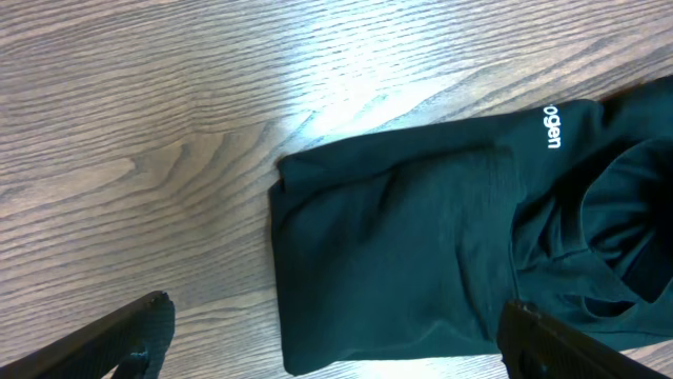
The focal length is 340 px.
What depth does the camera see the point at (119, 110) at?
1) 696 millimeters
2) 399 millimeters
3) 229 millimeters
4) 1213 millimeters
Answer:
3
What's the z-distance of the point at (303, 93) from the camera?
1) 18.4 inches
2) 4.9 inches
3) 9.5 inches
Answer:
3
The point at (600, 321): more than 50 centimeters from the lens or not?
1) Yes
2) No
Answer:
2
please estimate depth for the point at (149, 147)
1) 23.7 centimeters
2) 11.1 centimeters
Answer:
1
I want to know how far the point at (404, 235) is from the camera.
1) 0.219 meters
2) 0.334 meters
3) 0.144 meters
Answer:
1
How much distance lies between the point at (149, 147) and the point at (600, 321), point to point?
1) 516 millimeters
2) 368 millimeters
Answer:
2
